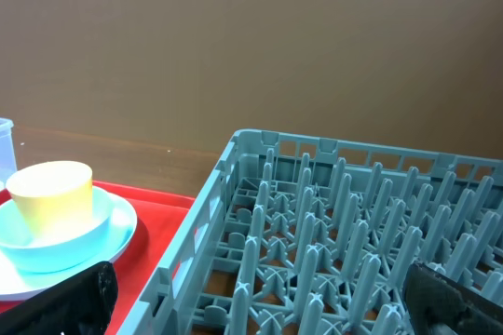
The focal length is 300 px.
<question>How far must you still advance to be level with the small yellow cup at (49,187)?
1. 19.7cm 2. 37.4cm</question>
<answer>1</answer>
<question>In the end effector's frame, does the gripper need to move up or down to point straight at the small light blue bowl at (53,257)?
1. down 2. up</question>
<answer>1</answer>
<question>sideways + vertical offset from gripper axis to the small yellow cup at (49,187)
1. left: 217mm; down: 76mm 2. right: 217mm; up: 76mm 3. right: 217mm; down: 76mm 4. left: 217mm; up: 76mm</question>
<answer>1</answer>
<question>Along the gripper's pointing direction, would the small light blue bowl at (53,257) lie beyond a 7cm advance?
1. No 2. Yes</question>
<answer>2</answer>
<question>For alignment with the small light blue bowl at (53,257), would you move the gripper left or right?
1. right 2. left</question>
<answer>2</answer>
